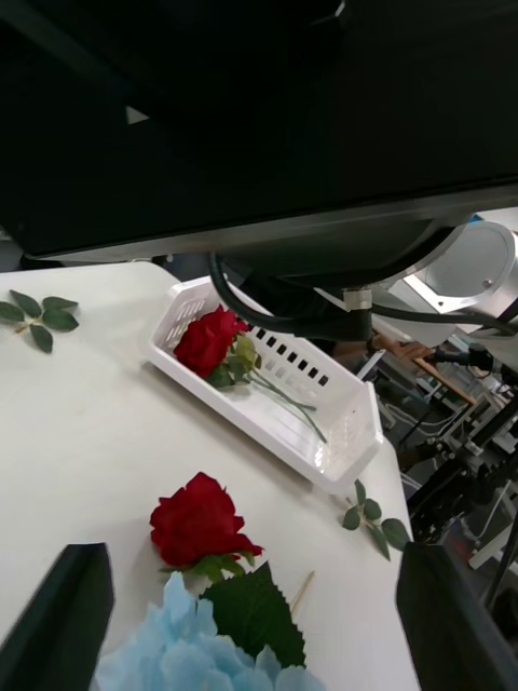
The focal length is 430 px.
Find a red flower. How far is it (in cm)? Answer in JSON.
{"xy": [199, 520], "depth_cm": 34.6}
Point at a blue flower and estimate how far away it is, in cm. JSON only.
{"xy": [206, 661], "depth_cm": 22.9}
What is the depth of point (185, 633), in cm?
24.6
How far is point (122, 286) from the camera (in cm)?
78.8
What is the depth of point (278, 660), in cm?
24.2
